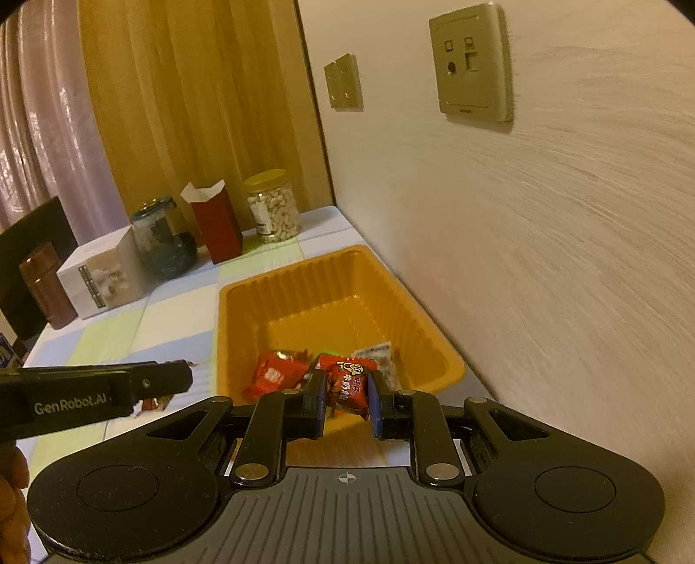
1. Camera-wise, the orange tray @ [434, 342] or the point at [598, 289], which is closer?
the point at [598, 289]
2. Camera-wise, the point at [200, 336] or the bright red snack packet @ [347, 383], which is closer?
the bright red snack packet @ [347, 383]
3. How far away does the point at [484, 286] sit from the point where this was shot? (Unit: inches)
10.7 inches
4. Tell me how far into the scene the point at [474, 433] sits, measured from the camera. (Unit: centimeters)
7.5 centimeters
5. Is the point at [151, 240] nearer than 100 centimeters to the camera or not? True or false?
true
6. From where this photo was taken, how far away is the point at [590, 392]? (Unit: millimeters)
163 millimeters
